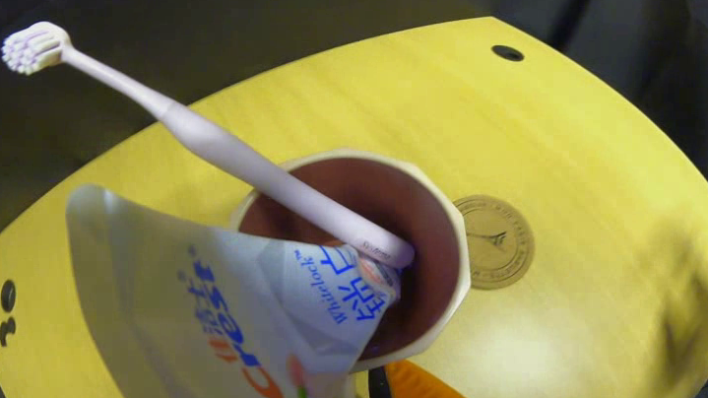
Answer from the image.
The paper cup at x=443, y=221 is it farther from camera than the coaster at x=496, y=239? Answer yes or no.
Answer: no
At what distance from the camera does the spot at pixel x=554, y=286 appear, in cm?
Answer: Depth: 22.0 cm.
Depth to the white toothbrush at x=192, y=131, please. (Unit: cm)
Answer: That's 7.1 cm.
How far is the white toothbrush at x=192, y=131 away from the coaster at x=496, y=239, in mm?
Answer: Approximately 246 mm.
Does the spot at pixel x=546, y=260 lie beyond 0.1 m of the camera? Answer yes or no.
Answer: yes
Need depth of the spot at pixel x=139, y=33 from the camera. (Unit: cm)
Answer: Approximately 20.6 cm.
